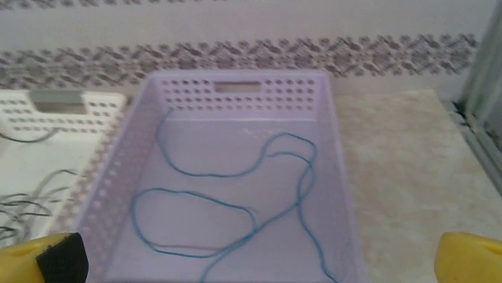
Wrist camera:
Prompt: If the jaws kept going straight ahead, would they pass within 0.049 meters of the mauve basket at (240, 85)?
Response: no

Prompt: At what distance from the camera does the mauve basket at (240, 85) appear? I need it in m. Number only.
Response: 0.507

